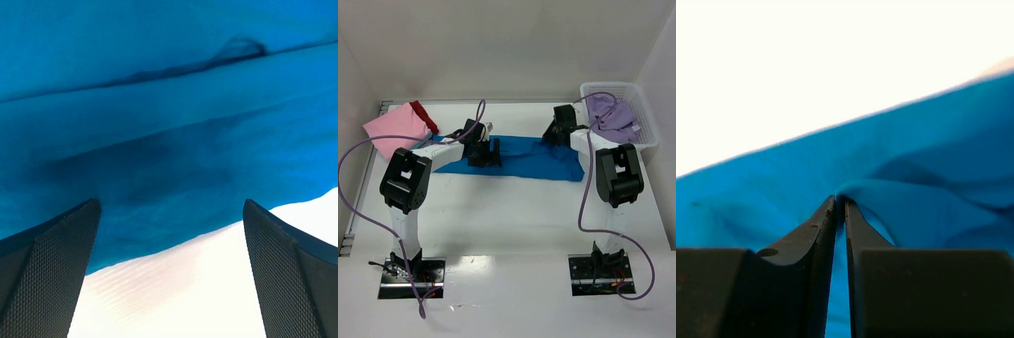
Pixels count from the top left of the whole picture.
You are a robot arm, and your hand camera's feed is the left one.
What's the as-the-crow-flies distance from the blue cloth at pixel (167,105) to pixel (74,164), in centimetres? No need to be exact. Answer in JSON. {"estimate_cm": 5}
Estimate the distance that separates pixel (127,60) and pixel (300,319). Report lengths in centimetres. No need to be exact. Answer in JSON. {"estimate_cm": 12}
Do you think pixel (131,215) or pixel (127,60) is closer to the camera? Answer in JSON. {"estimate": "pixel (127,60)"}
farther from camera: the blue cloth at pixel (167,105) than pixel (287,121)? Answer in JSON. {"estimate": false}
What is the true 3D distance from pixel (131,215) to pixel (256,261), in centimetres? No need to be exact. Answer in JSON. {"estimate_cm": 7}
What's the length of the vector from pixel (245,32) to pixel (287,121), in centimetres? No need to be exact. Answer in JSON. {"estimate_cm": 6}
